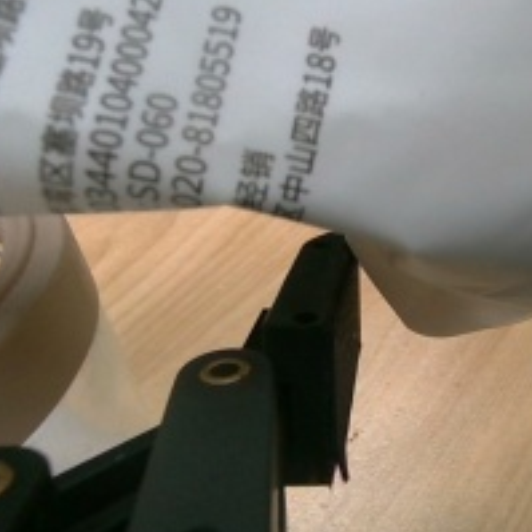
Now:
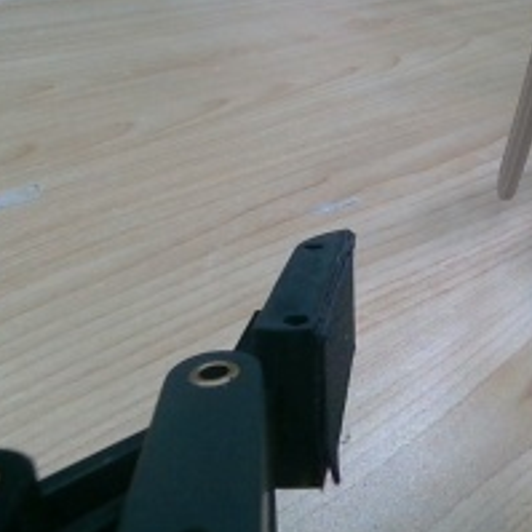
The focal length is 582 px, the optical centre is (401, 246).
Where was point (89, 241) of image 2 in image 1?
out of view
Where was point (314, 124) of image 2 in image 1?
out of view
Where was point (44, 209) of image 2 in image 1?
out of view
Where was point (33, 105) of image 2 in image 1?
out of view
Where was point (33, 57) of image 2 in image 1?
out of view
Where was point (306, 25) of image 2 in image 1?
out of view
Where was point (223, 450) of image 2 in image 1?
on the gripper
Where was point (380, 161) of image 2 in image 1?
out of view
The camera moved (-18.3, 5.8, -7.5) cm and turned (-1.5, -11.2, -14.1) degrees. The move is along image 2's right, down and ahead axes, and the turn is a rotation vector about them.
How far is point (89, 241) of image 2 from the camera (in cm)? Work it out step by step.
Match in image 1: out of view, so can't triangulate
Depth ≈ 20.5 cm
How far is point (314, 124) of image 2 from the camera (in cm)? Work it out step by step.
Match in image 1: out of view, so can't triangulate
Depth ≈ 28.8 cm
